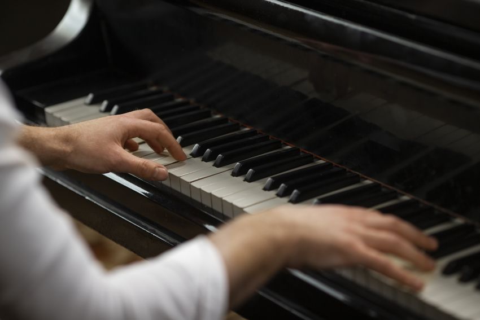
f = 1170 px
how far away is the black piano key at (323, 187) from the camera in this shot
4.7ft

What's the camera-distance offset of the surface at (119, 217) beyond the surface at (476, 207)?
1.0ft

Which one's further back, the white piano key at (201, 176) or the surface at (47, 117)?
the surface at (47, 117)

Depth to the piano key at (230, 188), please.
4.9ft

Report the point-to-point distance between the white piano key at (201, 176) and the black piano key at (323, 187).
0.6ft

